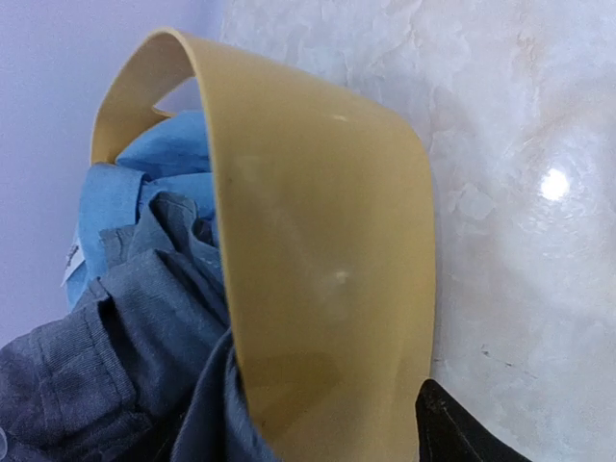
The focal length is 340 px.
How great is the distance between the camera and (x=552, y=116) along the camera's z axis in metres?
0.106

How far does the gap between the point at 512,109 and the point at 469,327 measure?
10.1cm

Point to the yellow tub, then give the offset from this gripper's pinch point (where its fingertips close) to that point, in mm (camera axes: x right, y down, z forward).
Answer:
[318,250], offset (1, -46, -7)

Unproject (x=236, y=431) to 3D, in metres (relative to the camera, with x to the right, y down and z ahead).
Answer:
(-0.018, 0.049, 0.073)

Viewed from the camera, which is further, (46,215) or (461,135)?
(46,215)

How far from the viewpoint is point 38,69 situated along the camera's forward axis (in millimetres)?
209

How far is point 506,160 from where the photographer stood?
0.407 ft

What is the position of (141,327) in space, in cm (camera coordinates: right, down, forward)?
(-5.7, 3.3, 10.3)

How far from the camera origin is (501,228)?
0.130 metres

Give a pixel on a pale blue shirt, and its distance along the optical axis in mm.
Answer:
(159, 159), 189 mm

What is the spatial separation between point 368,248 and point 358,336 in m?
0.027

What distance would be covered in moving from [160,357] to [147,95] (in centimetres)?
13.2

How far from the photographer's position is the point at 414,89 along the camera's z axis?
151mm

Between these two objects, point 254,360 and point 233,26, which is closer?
point 254,360

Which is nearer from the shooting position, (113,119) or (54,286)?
(113,119)

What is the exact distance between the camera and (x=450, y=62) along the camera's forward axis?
13.4cm

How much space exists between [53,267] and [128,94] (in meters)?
0.266

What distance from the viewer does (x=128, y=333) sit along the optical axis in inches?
3.98

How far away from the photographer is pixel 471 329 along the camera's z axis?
0.475ft

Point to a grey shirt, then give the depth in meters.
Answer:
(107, 357), 0.093 meters
